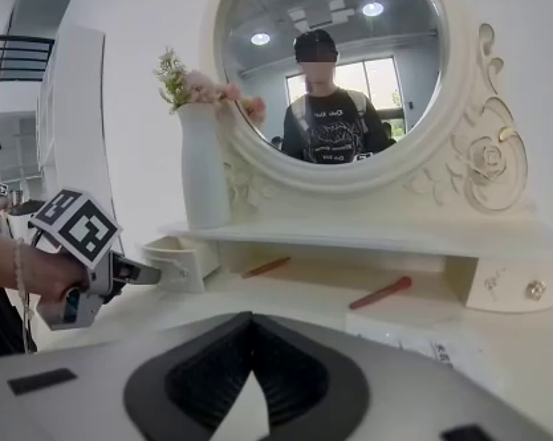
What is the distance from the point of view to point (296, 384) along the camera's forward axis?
0.222 ft

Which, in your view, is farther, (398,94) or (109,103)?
(109,103)

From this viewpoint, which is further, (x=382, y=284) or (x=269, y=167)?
(x=269, y=167)

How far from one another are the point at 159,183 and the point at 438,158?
74.6cm

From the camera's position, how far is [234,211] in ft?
1.423

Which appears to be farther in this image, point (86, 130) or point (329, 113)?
point (86, 130)

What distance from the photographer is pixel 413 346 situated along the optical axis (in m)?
0.167

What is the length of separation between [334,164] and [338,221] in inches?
3.88

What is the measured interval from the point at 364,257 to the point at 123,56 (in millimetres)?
1134

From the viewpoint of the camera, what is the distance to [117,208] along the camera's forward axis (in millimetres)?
817

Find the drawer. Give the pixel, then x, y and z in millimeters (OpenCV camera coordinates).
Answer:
(174,257), at (-161, 59, 291)

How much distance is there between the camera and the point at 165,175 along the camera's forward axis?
0.596 m

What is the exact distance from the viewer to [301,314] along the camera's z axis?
0.246m

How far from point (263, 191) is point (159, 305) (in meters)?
0.284

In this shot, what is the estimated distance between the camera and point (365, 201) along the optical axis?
32.9 centimetres

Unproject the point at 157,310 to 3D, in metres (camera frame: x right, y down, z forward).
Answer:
(-0.180, 0.139, 0.260)

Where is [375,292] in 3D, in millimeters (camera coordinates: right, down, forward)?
(143, 102, 265)

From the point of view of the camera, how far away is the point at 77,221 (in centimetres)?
15.4
